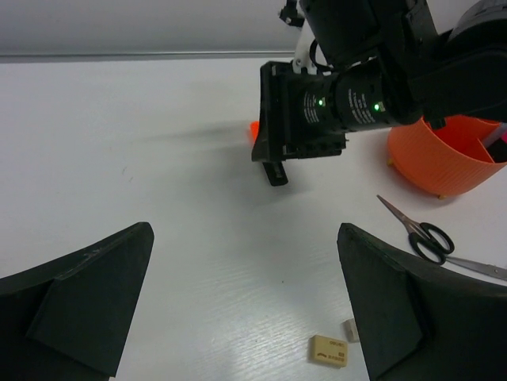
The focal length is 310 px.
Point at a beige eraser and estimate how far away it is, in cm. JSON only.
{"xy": [328, 351], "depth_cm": 29.0}
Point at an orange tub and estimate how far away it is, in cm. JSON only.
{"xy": [446, 162], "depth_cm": 38.3}
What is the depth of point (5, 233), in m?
0.302
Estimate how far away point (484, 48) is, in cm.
16.6
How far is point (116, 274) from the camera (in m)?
0.113
